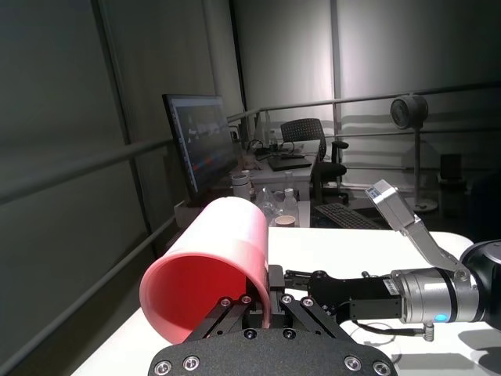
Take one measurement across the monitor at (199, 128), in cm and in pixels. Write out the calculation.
Actual size ≈ 36.3 cm
Endpoints: (191, 96), (213, 183)
Size in pixels = sqrt((213 - 191)^2 + (183 - 96)^2) = 90 px
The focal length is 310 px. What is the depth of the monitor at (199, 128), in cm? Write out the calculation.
Distance = focal length * actual size / size in pixels = 310 * 36.3 / 90 = 125.0 cm
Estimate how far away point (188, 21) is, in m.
2.144
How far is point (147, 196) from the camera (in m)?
1.490
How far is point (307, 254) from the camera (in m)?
0.674
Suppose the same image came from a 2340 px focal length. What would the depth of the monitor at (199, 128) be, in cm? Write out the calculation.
Distance = focal length * actual size / size in pixels = 2340 * 36.3 / 90 = 943.8 cm
